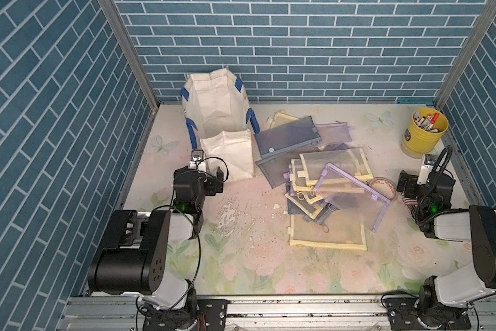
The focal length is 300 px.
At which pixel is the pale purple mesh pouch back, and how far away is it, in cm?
(340, 131), 112.6 cm
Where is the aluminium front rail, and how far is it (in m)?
(364, 317), 0.763 m
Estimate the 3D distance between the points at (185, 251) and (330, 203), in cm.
44.5
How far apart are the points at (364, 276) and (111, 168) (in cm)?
84.6
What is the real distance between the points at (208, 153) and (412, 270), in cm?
66.1
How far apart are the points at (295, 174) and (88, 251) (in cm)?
63.7
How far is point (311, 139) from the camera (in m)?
1.076
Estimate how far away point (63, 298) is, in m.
0.755
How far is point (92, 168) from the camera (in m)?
0.869
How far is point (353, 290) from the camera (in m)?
0.794
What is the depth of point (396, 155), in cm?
108.7
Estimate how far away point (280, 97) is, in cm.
126.0
